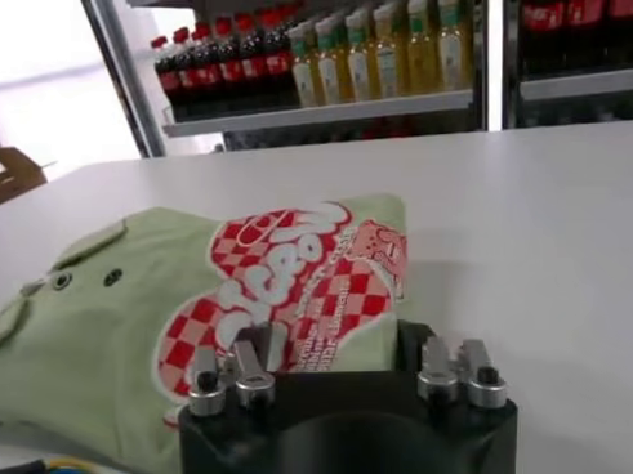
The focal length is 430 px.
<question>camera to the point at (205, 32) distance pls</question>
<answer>~119 cm</answer>
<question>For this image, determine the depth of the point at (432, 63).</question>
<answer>~97 cm</answer>
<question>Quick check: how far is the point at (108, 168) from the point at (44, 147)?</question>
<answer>~222 cm</answer>
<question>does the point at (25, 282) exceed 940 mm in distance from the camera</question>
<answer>No</answer>
